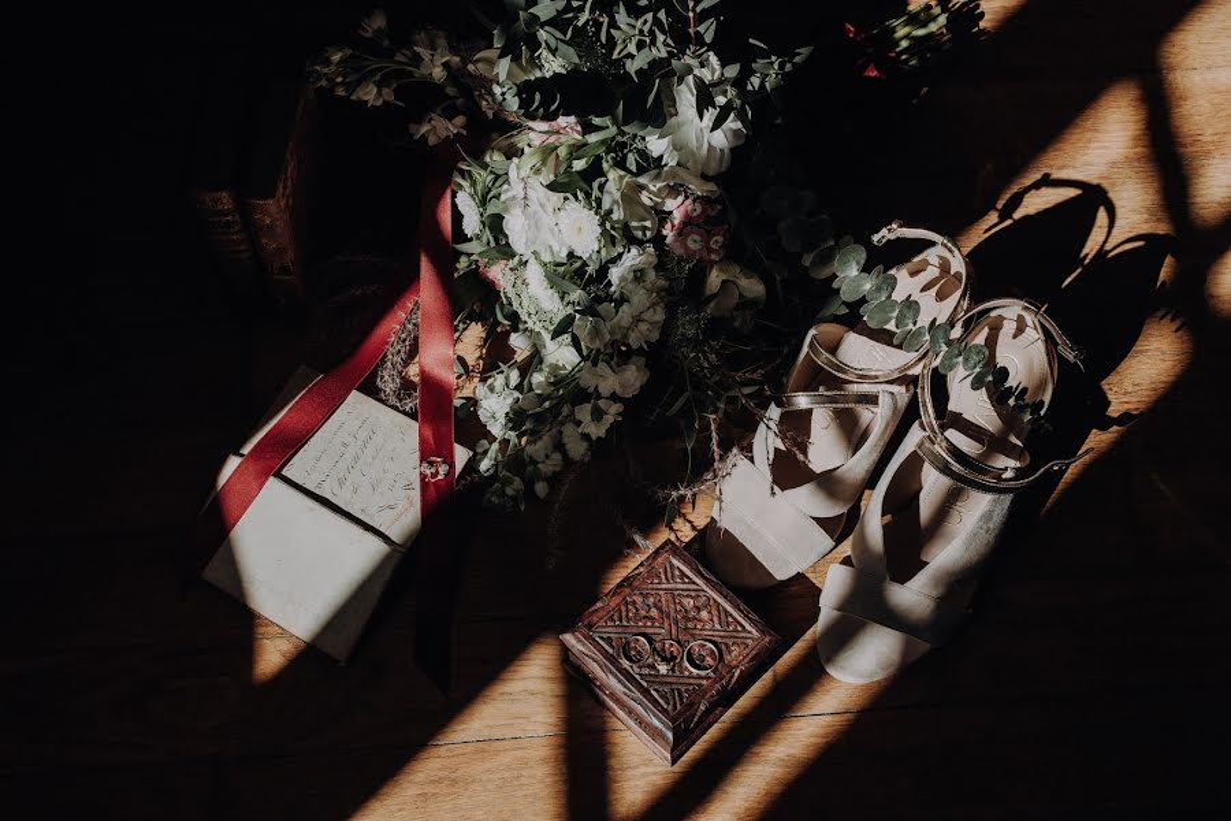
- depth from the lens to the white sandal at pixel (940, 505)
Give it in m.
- 0.858 m
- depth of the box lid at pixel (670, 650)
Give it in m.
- 0.792 m
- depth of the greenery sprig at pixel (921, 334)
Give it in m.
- 0.781 m
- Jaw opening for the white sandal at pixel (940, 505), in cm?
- 7.4 cm
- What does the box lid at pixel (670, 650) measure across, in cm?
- 10.0 cm
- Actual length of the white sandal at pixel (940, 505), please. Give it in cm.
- 23.8 cm
